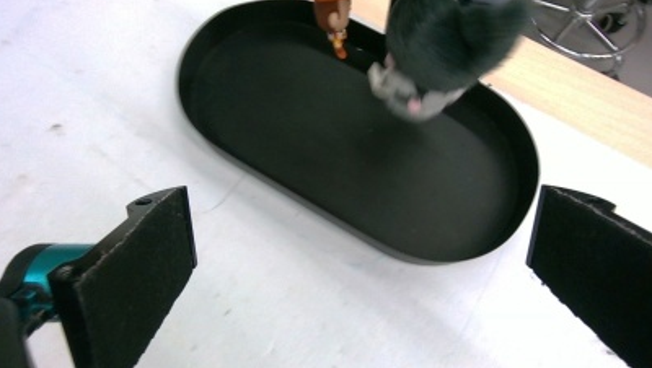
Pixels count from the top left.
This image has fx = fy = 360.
**Question:** Guess how far the black oval tray @ (432, 227) is from the lens.
**Answer:** Roughly 27.3 centimeters.

**Question:** How far from the camera would you say pixel (101, 57) is?
**Answer:** Roughly 32.5 centimeters.

**Question:** Which has the larger distance to the camera, pixel (255, 302) or pixel (38, 145)?
**Answer:** Pixel (38, 145).

**Question:** how far is the black oval tray @ (432, 227) from the white table cover @ (82, 80) in real life
**Answer:** Roughly 33.2 centimeters.

**Question:** Tell me the distance from the viewpoint to pixel (365, 230).
**Answer:** Roughly 27.2 centimeters.

**Question:** Which one is farther, camera-wise: pixel (198, 313) or pixel (299, 88)?
**Answer:** Pixel (299, 88).

**Question:** Can you tell how far pixel (535, 108) is from the camera?
**Answer:** Roughly 32.9 centimeters.

**Question:** From pixel (255, 302), how far is pixel (299, 88)?
**Answer:** Roughly 18.1 centimeters.

